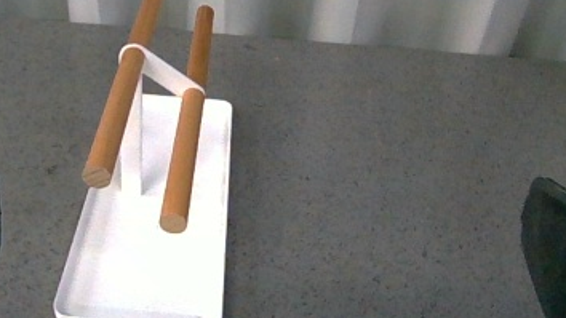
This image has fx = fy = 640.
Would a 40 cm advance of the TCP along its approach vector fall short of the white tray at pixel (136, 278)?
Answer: No.
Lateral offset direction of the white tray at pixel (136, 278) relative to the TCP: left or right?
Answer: Left.
